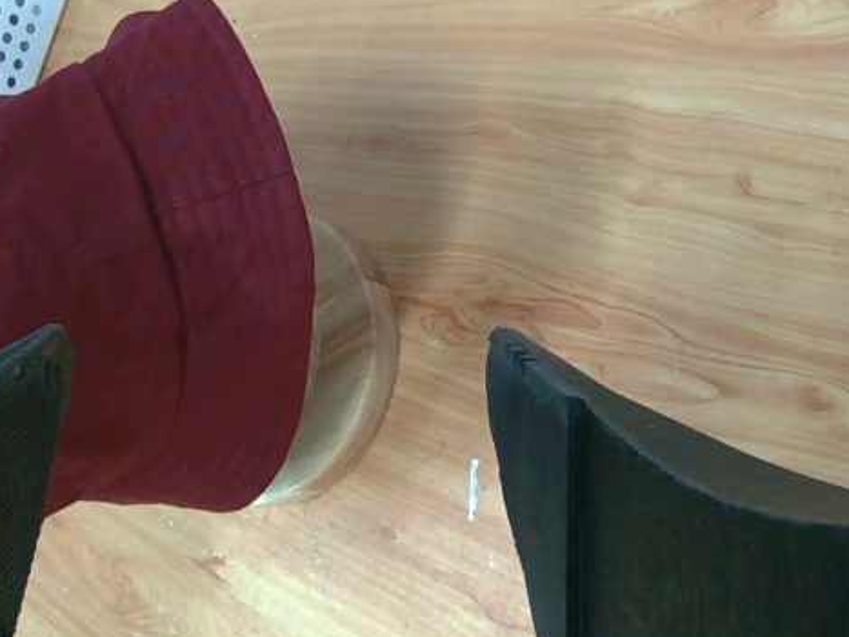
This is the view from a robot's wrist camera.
(1) In a list sorted by decreasing x-coordinate, would an object exactly at the image centre come after or before the maroon hat?
A: before
B: after
Solution: A: before
(2) After flipping this image so top swaps with bottom, is the maroon hat on the right or left?
A: right
B: left
Solution: B: left
